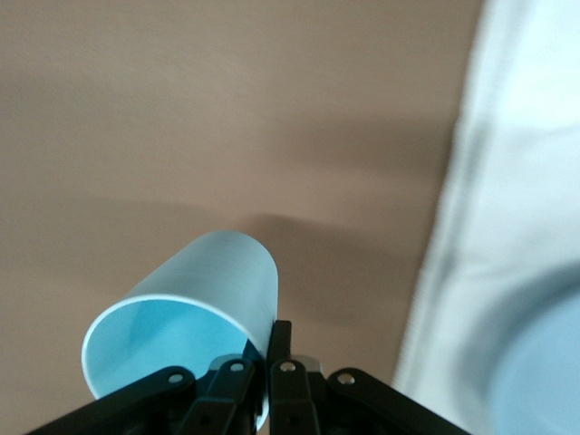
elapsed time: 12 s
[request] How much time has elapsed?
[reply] 12 s
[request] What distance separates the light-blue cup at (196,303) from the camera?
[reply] 4.7 in.
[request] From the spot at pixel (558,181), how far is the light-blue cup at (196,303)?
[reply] 9.5 in.
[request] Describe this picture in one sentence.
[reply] A black gripper holds a light-blue cup over a tan surface, with a whitish cloth and part of a round, pale-blue object on the right.
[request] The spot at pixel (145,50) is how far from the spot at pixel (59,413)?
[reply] 13.0 in.
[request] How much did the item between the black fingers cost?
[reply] Can't tell from the photo.
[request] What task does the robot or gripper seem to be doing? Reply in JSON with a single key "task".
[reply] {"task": "gripping and moving a cup"}
